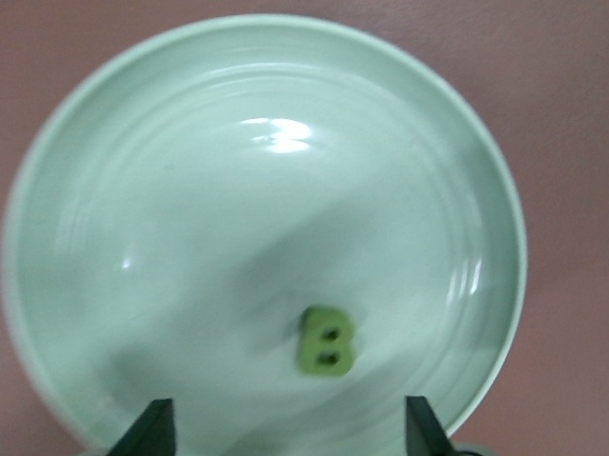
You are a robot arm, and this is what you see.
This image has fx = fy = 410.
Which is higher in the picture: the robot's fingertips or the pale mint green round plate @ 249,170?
the pale mint green round plate @ 249,170

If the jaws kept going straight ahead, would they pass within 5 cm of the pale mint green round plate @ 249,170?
no

